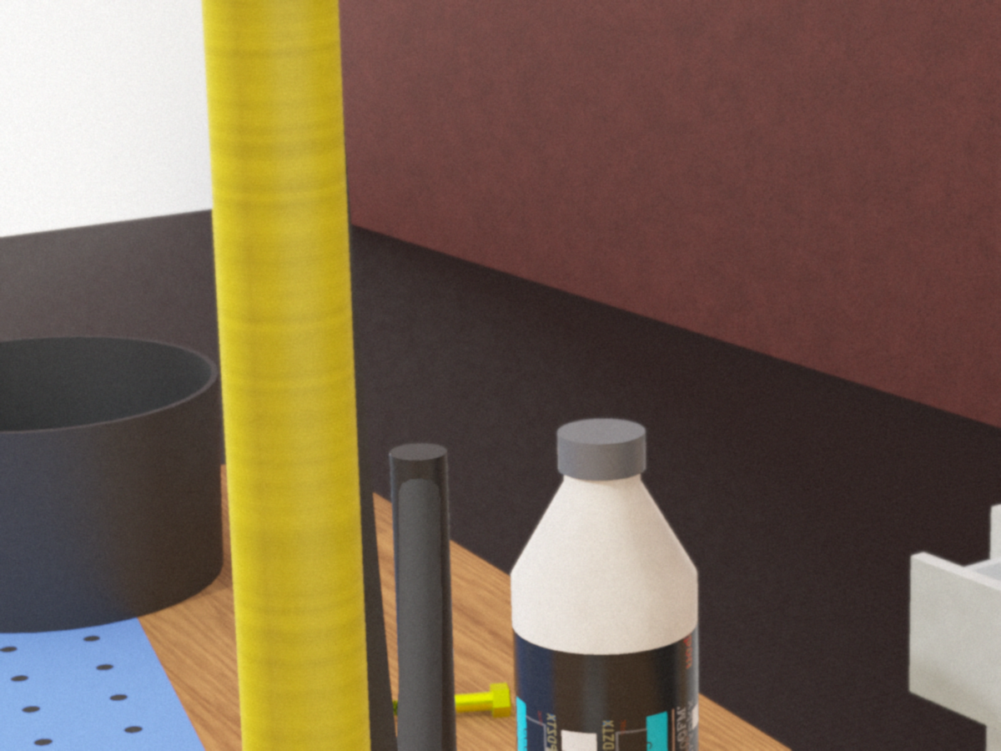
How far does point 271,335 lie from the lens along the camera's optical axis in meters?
0.264

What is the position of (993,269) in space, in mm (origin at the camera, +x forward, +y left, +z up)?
(4266, -755, 161)

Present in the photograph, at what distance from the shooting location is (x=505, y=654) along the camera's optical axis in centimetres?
121.8

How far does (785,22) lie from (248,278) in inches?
172.26

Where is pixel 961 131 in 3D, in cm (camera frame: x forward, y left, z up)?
(427.2, -70.6, 37.4)

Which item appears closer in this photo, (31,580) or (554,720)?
(554,720)

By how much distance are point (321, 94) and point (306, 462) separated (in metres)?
0.035

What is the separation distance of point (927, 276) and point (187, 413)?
3.229m

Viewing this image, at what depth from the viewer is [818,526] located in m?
3.885

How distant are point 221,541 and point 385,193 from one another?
4.410m

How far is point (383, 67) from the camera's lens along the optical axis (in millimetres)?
5641

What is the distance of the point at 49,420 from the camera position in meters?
1.401

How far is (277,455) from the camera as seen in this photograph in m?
0.267

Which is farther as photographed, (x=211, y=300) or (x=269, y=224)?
(x=211, y=300)

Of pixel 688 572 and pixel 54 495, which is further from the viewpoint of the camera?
pixel 54 495

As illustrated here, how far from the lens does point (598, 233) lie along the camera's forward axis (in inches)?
201.46

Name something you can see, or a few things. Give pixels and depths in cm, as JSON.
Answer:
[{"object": "bottle", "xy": [605, 609], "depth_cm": 93.4}]

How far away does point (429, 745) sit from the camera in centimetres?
66.1
